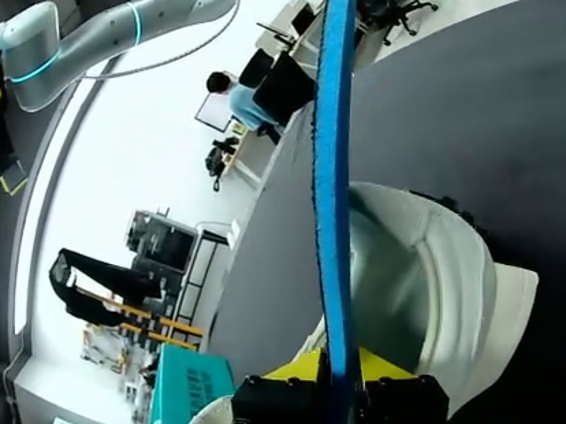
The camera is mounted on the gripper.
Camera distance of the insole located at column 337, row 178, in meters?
about 0.074 meters

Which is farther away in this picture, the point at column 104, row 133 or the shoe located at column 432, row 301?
the point at column 104, row 133

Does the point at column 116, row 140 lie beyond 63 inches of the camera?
yes

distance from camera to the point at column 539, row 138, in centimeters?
about 14.3 centimeters

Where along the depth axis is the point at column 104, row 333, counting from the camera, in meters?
about 2.629 meters

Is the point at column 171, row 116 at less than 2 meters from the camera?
no

